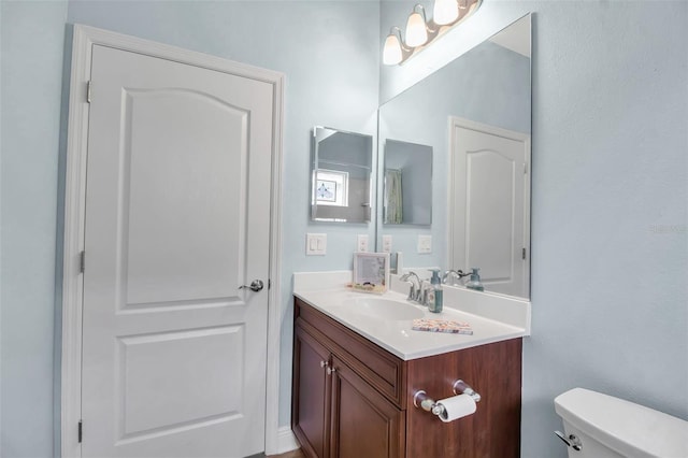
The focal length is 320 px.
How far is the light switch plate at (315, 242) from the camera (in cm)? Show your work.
Edges: (316, 233), (316, 255)
Physical span ~ 13.0 cm
Apparent span = 255 - 233 = 22 px
Distance from the camera = focal length * physical span / apparent span = 320 * 13.0 / 22 = 189.1 cm
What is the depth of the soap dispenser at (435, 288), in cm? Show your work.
Edges: (435, 268), (435, 313)
Physical span ~ 19.8 cm
Apparent span = 313 - 268 = 45 px
Distance from the camera = focal length * physical span / apparent span = 320 * 19.8 / 45 = 140.8 cm
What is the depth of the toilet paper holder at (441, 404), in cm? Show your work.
Edges: (415, 407), (475, 390)
Physical span ~ 18.4 cm
Apparent span = sqrt((475 - 415)**2 + (407 - 390)**2) = 62 px
Distance from the camera = focal length * physical span / apparent span = 320 * 18.4 / 62 = 95.0 cm
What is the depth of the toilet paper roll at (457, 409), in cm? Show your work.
Edges: (437, 415), (476, 403)
Physical span ~ 11.2 cm
Apparent span = sqrt((476 - 437)**2 + (415 - 403)**2) = 41 px
Distance from the camera = focal length * physical span / apparent span = 320 * 11.2 / 41 = 87.4 cm
